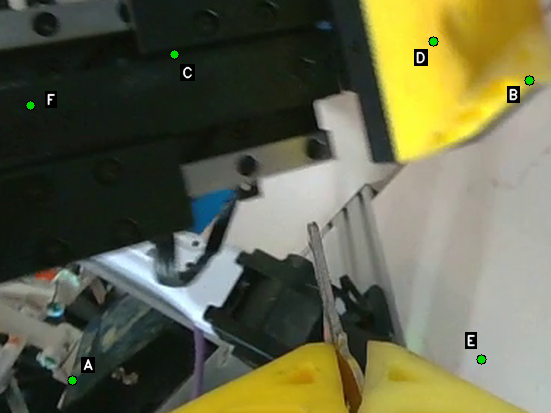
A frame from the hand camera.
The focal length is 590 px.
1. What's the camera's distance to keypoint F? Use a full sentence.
The photo places keypoint F at a depth of 5.5 inches.
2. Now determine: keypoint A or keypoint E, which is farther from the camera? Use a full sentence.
Between keypoint A and keypoint E, the object deeper in the scene is keypoint A.
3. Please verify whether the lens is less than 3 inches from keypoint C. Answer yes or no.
No
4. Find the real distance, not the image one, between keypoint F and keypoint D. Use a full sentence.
The actual distance between keypoint F and keypoint D is close to 3.6 inches.
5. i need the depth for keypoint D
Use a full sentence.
Measured from the camera, keypoint D is 4.6 inches away.
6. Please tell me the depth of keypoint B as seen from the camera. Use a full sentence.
In camera coordinates, keypoint B has a depth of 4.3 inches.
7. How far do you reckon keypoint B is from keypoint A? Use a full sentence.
Taking depth into account, keypoint B and keypoint A are 38.7 inches apart.
